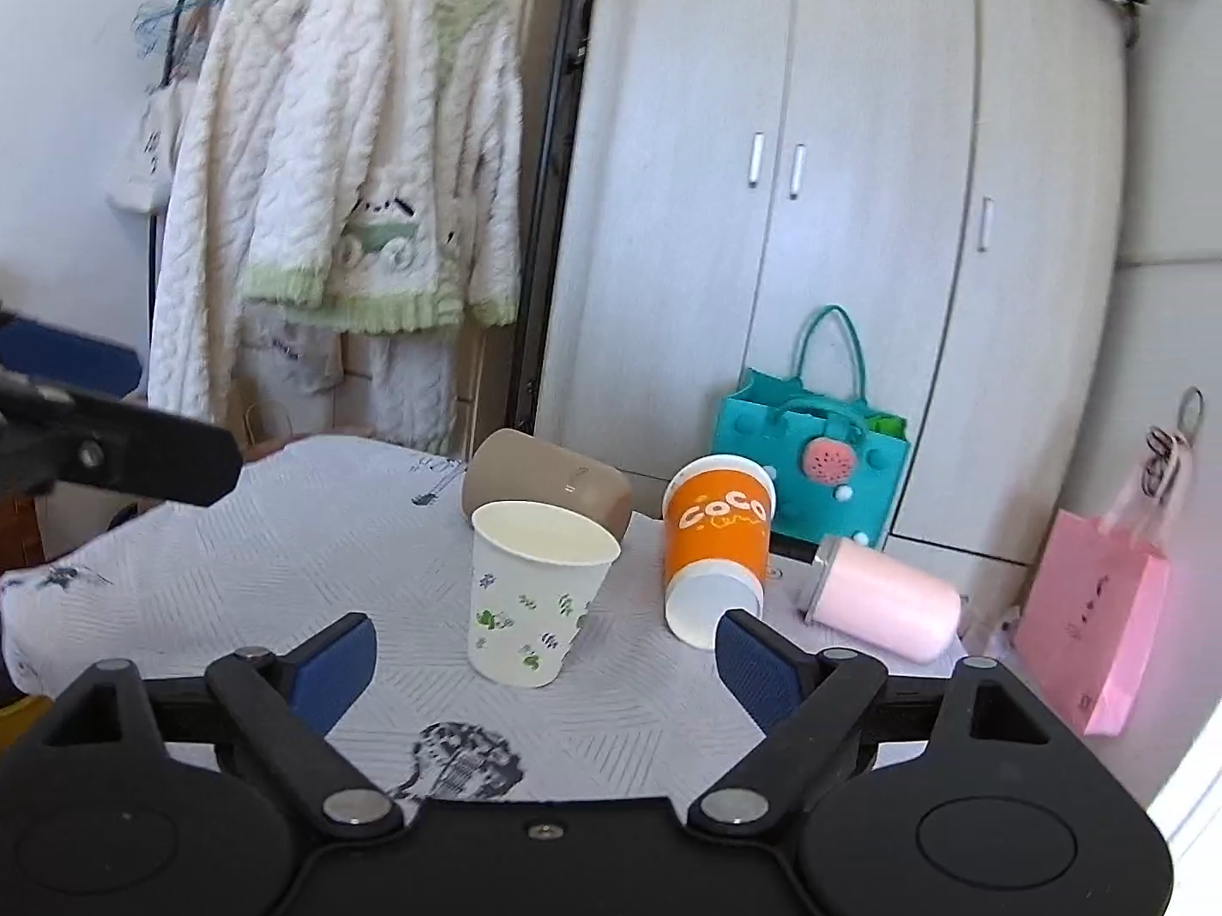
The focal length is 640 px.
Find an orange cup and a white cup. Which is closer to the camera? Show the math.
Orange cup: at (719, 504), depth ≈ 41.8 cm
White cup: at (543, 559), depth ≈ 28.9 cm
Comparison: 28.9 < 41.8
Closer to the camera: white cup
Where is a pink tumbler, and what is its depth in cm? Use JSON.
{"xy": [867, 593], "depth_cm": 38.9}
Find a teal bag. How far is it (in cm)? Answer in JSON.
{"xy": [833, 458], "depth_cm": 86.2}
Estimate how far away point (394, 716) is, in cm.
28.7
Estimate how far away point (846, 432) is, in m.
0.87
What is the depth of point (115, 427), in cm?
10.8
